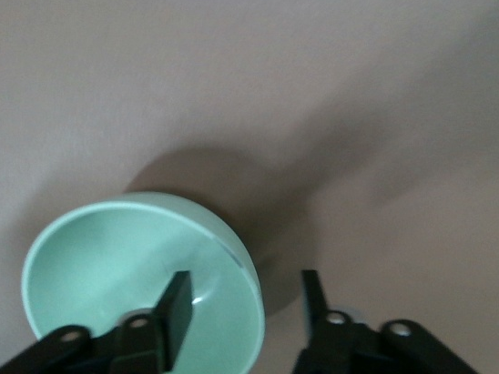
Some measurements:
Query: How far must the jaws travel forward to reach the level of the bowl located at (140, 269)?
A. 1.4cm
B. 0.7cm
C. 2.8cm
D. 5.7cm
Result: D
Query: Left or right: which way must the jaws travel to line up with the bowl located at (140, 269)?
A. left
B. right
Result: A
